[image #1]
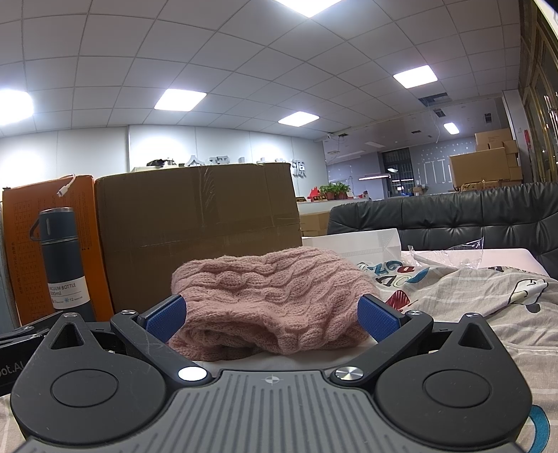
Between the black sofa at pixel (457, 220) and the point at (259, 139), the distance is 4.09m.
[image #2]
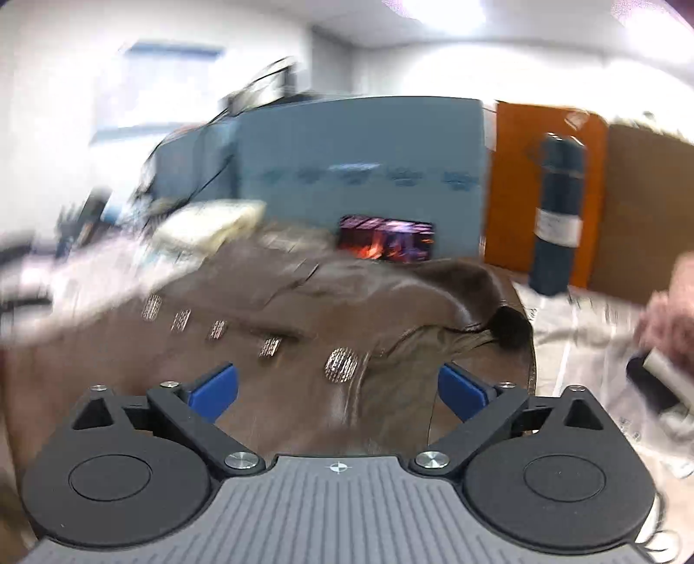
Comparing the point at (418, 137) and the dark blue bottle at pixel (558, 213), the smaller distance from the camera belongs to the dark blue bottle at pixel (558, 213).
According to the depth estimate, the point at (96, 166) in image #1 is 2.98m from the camera.
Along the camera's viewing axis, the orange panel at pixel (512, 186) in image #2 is 0.44m out.
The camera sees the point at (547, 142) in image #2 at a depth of 0.33m.
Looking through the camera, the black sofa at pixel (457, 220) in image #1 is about 1.25m away.
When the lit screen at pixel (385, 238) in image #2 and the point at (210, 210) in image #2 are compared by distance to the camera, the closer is the lit screen at pixel (385, 238) in image #2.
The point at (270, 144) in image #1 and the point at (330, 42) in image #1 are 2.82m apart.
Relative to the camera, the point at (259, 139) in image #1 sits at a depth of 4.76m.
